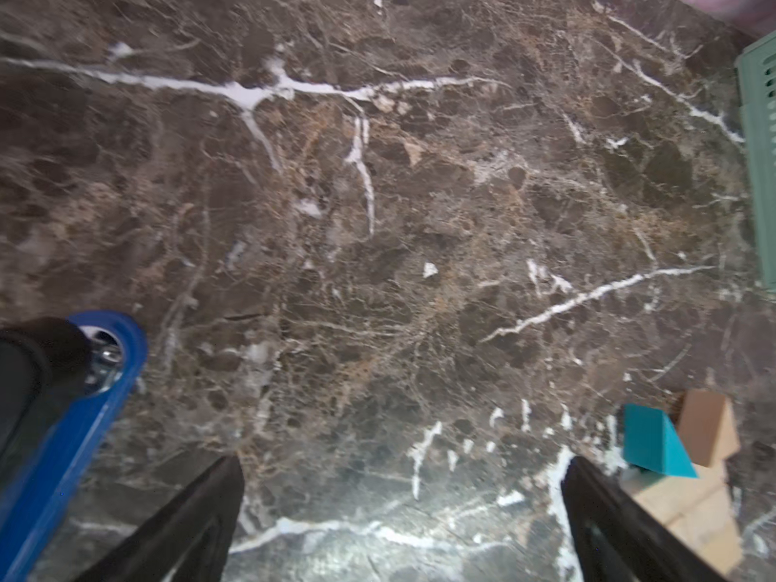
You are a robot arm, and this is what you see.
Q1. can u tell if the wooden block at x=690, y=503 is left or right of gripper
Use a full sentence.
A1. The wooden block at x=690, y=503 is positioned to the gripper's right.

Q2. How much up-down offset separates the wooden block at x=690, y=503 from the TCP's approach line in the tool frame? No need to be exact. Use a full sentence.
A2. The gripper's vertical error to the wooden block at x=690, y=503, expressed in its own frame, is 17 centimetres down.

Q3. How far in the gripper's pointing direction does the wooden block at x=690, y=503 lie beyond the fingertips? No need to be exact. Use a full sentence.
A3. The forward offset of the wooden block at x=690, y=503 from the gripper's fingertips along the tool axis is 10 centimetres.

